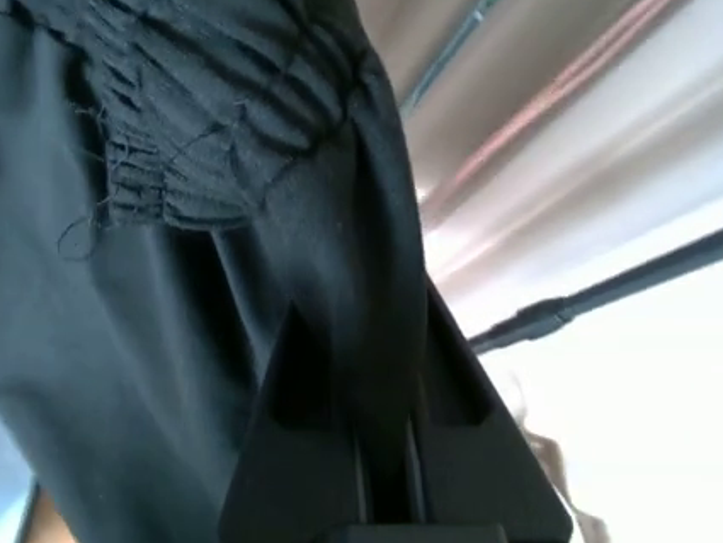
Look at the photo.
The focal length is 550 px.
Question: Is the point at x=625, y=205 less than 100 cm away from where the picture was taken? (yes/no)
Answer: yes

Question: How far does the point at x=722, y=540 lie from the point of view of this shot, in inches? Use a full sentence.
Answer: The range from the camera to the point at x=722, y=540 is 32 in.

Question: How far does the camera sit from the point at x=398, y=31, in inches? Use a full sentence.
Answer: Looking through the camera, the point at x=398, y=31 is about 33 in away.

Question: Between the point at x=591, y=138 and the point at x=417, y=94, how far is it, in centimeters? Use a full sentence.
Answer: From the point at x=417, y=94 to the point at x=591, y=138 it is 26 cm.

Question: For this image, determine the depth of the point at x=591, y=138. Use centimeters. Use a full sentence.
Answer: From where the picture was taken, the point at x=591, y=138 is about 68 cm away.

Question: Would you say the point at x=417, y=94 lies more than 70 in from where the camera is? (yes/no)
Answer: no

